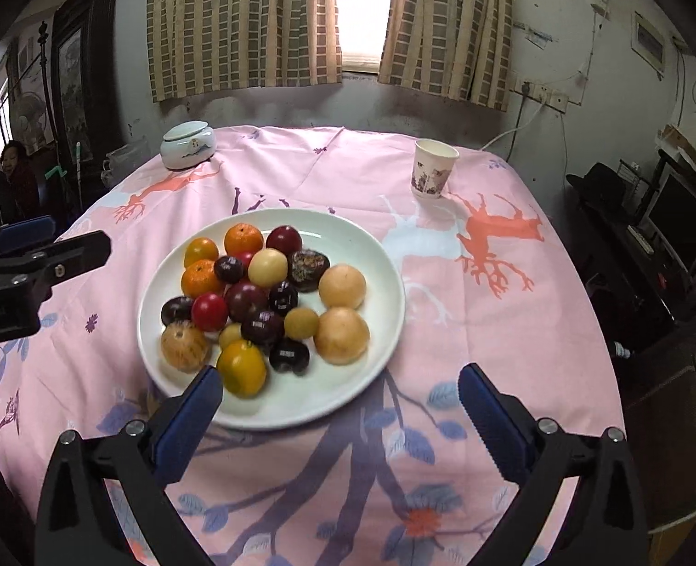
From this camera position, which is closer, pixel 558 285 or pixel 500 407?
pixel 500 407

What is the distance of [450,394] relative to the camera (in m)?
0.21

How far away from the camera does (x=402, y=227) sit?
1.193ft

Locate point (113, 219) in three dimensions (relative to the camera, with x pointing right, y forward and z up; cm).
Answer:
(-42.9, 37.6, 11.9)

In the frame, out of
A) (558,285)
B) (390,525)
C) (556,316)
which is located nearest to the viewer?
(390,525)

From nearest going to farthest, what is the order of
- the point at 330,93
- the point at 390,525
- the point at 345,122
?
the point at 390,525
the point at 330,93
the point at 345,122

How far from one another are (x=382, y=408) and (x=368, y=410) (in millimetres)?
11

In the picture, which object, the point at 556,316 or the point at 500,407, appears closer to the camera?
the point at 500,407

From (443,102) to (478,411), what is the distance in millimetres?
1134

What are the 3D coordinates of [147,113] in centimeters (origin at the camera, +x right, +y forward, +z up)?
(-107.1, 102.2, 91.9)

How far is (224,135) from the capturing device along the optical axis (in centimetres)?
63.3

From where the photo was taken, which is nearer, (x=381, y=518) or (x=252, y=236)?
(x=381, y=518)

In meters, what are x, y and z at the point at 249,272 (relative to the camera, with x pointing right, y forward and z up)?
(-0.091, 0.251, 0.010)

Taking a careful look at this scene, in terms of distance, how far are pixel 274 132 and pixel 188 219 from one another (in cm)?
38.4

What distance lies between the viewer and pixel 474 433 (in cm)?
18.9

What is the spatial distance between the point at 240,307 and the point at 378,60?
107.4 cm

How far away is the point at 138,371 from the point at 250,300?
0.14 m

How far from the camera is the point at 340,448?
18.3 centimetres

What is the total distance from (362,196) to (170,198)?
1.113 ft

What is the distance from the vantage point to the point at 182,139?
0.47m

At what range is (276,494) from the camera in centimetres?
15.5

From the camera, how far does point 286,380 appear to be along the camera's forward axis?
0.21m

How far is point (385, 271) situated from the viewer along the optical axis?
27.2 cm
